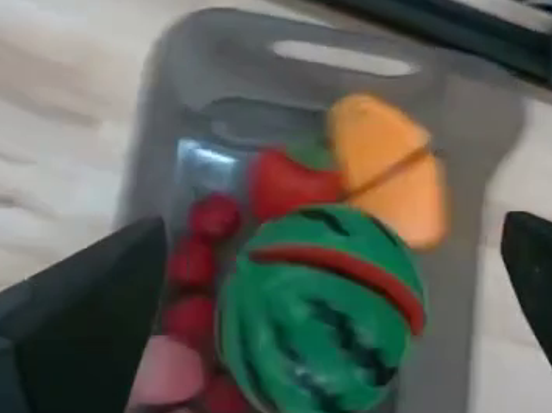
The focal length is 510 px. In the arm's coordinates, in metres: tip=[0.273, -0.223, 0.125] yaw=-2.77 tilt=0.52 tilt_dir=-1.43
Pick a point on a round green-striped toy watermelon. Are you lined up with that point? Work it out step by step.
Round green-striped toy watermelon: at (322, 306)
Where the gripper would land: (299, 229)
Offset right in the picture ~ 0.006 m
Offset up in the picture ~ -0.023 m
Picture right, in the arm's axes = (cos(yaw), sin(yaw)) = (cos(-2.77), sin(-2.77)) = (-0.932, -0.363)
Picture up, in the arm's axes = (-sin(yaw), cos(yaw)) = (0.363, -0.932)
Move = offset right * picture right + offset up * picture up = 0.006 * (-0.932, -0.363) + (-0.023) * (0.363, -0.932) = (-0.014, 0.019) m
Goal = tip + move = (0.273, -0.223) + (-0.014, 0.019) = (0.259, -0.204) m
Distance to move = sqrt((-0.014)**2 + 0.019**2) = 0.024 m
Lined up (within 0.02 m)? 0.024 >= 0.02, so no
